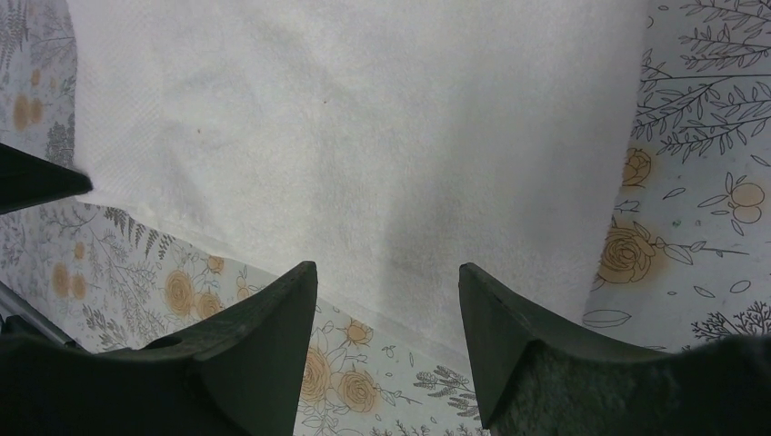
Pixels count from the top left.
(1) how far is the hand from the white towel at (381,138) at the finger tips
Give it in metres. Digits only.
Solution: 0.096
